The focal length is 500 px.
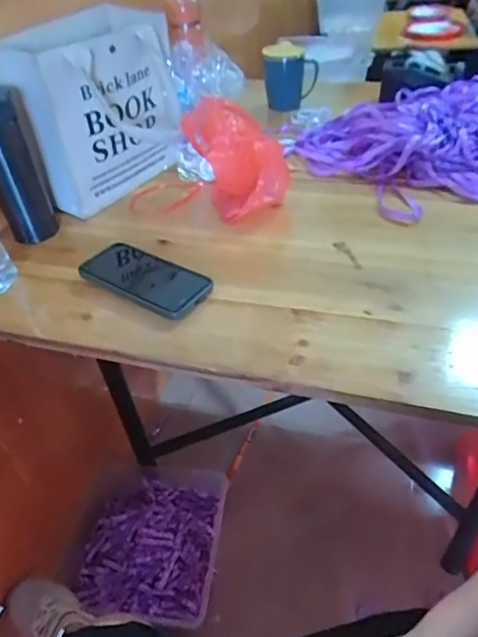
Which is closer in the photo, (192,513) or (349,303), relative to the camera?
(349,303)

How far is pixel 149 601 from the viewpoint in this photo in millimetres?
935

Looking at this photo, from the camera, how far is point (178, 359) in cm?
52.8

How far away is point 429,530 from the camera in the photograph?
1.094m

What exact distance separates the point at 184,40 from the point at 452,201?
621 mm

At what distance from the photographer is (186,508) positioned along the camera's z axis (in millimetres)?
1097

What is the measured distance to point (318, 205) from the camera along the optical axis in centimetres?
75.4

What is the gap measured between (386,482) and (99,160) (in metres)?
0.947

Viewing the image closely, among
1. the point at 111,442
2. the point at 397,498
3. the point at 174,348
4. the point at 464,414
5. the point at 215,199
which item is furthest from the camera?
the point at 397,498

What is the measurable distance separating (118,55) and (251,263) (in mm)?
345

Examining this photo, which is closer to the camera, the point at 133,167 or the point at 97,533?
the point at 133,167

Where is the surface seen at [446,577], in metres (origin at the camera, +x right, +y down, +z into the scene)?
(0.436, 0.543, 1.048)

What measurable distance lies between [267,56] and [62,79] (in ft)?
1.646

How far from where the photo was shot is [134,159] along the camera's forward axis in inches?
31.15

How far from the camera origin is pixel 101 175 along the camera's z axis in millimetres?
759

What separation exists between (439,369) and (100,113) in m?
0.557

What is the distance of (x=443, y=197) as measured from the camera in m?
0.716

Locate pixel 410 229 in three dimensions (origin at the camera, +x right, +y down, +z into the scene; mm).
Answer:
(231, -119, 672)

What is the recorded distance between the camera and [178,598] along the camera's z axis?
0.946 m

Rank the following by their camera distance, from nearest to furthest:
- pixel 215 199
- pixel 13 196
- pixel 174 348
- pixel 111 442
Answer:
pixel 174 348
pixel 13 196
pixel 215 199
pixel 111 442

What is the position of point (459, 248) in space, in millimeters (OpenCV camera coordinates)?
(279, -88, 631)

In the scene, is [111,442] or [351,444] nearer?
[111,442]

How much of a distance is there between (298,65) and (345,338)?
26.82 inches
